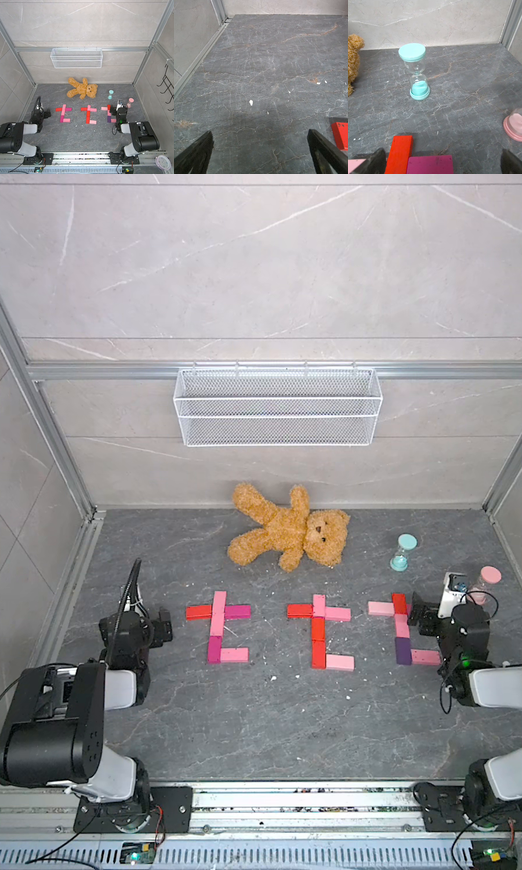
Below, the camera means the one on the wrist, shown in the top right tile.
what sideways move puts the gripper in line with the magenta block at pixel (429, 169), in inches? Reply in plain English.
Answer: The horizontal offset in the image from the tool tip to the magenta block at pixel (429, 169) is 0.8 inches left.
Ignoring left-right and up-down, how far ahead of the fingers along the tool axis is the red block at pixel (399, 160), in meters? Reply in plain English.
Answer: The remaining forward travel before the fingers are even with the red block at pixel (399, 160) is 0.037 meters.
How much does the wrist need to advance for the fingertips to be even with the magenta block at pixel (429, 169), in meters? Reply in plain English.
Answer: Ignoring sideways offset, the magenta block at pixel (429, 169) is ahead of the fingertips along the gripper's pointing direction by 0.028 meters.
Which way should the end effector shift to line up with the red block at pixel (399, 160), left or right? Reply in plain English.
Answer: Measured against the claw, the red block at pixel (399, 160) lies left.
